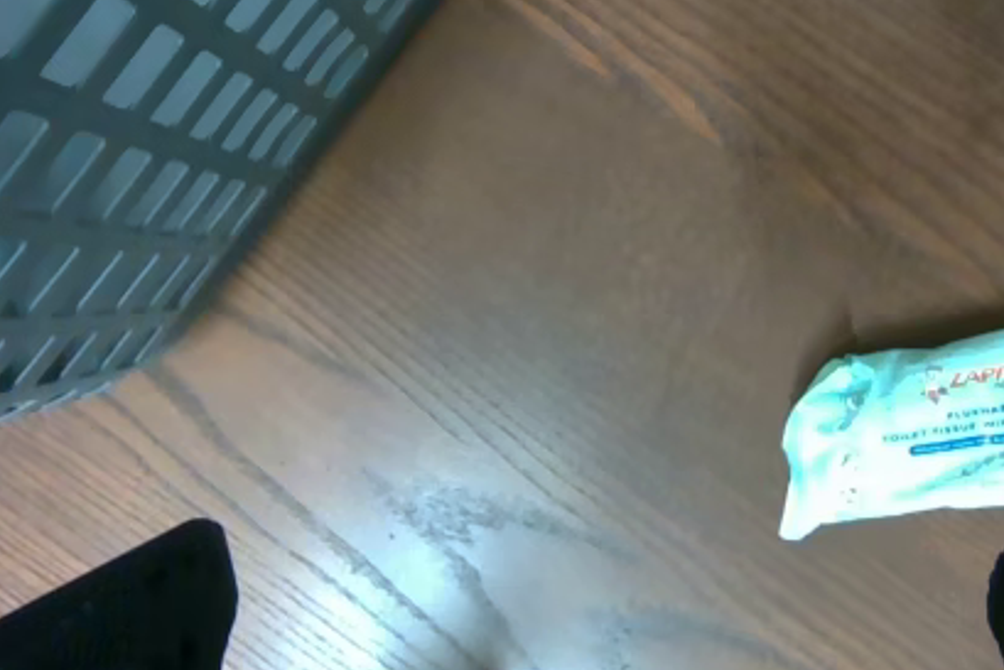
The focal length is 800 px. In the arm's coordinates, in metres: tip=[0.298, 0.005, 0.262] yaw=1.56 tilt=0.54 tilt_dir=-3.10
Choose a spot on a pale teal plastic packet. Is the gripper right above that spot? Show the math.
Pale teal plastic packet: pixel (926, 428)
Spot straight below the gripper: (620, 410)
Error right in the picture ≈ 0.130 m
Error up in the picture ≈ -0.004 m
Picture right, in the arm's axes = (cos(yaw), sin(yaw)) = (cos(1.56), sin(1.56)) = (0.011, 1.000)
Picture up, in the arm's axes = (-sin(yaw), cos(yaw)) = (-1.000, 0.011)
Move = error right × picture right + error up × picture up = 0.130 × (0.011, 1.000) + (-0.004) × (-1.000, 0.011) = (0.005, 0.130) m
Goal = tip + move = (0.298, 0.005) + (0.005, 0.130) = (0.303, 0.135) m
Length of the move = √(0.005² + 0.130²) = 0.130 m
Lined up (within 0.02 m)? 0.130 ≥ 0.02, so no
